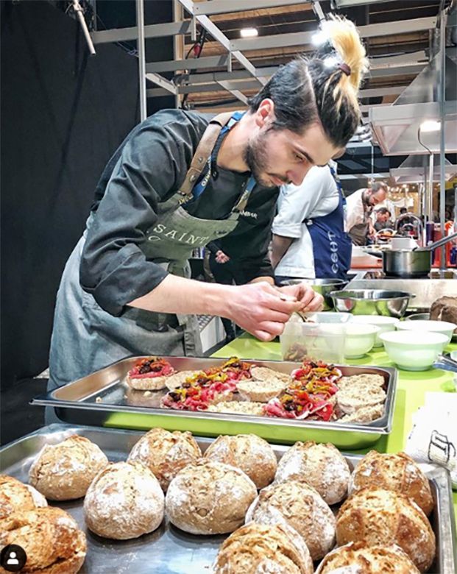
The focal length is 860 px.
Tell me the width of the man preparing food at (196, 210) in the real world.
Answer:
0.49 m
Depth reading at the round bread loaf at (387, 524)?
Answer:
Somewhere near 1.00 m.
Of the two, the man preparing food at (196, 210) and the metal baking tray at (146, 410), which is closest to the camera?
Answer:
The metal baking tray is closer to the camera.
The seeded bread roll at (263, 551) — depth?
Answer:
Around 0.95 m.
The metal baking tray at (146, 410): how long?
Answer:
Roughly 0.54 m at its longest.
